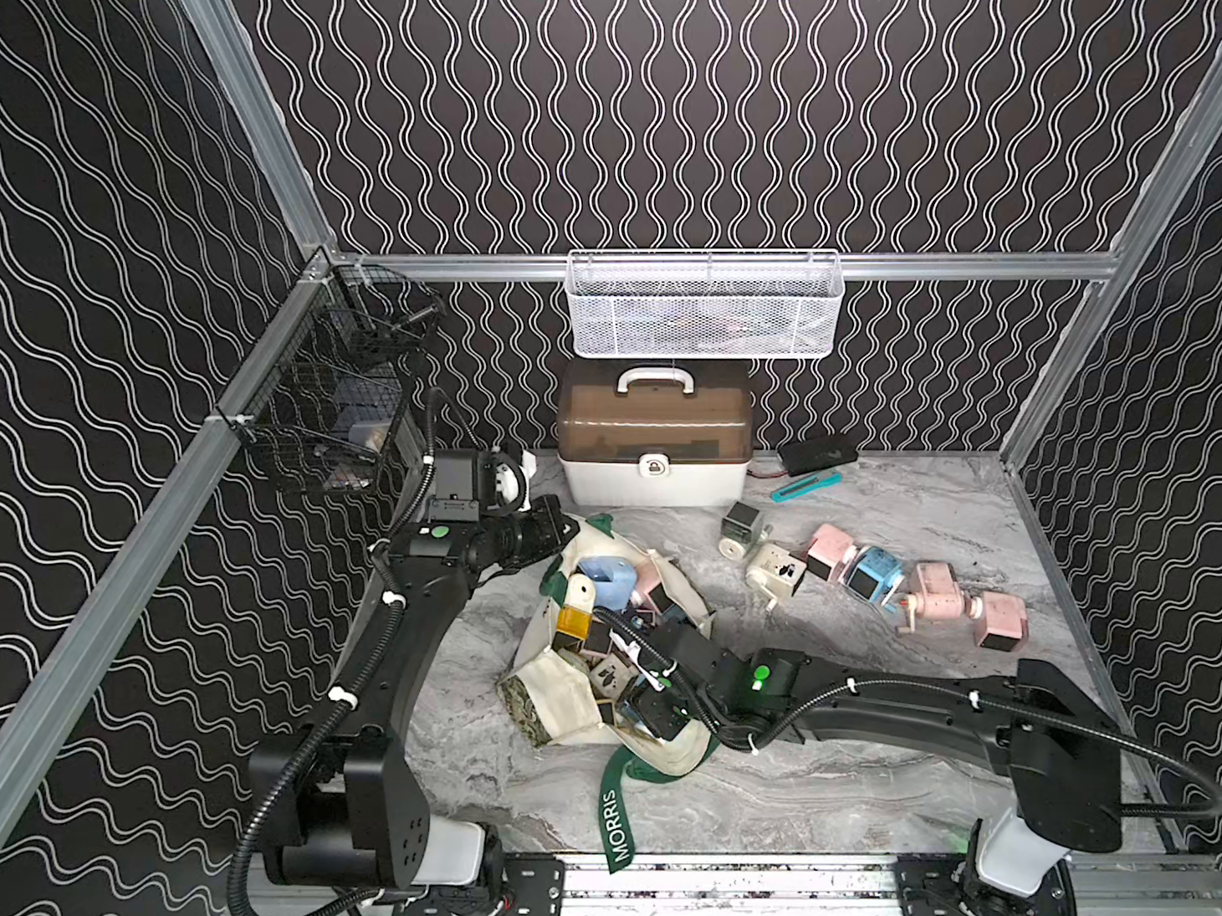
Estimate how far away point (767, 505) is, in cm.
115.2
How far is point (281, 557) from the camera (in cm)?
85.8
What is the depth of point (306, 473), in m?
0.910
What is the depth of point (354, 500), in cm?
104.6
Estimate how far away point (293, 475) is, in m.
0.886
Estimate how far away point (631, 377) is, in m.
1.049
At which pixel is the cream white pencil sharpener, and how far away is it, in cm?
(773, 571), 100.3 cm
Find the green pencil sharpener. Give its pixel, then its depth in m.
(741, 525), 1.015 m
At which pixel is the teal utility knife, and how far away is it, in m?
(799, 487), 1.170 m
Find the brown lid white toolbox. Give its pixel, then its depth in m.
(651, 432), 1.086 m
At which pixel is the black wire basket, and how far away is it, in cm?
(321, 409), 95.3 cm
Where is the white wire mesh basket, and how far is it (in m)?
(748, 303), 1.035 m
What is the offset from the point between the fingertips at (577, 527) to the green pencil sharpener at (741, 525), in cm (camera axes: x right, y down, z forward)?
23.6, -0.1, 18.1
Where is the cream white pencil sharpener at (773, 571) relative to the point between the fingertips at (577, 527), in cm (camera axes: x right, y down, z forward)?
28.6, 7.3, 16.9
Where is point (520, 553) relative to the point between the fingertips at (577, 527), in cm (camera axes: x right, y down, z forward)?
-4.6, 2.8, -11.6
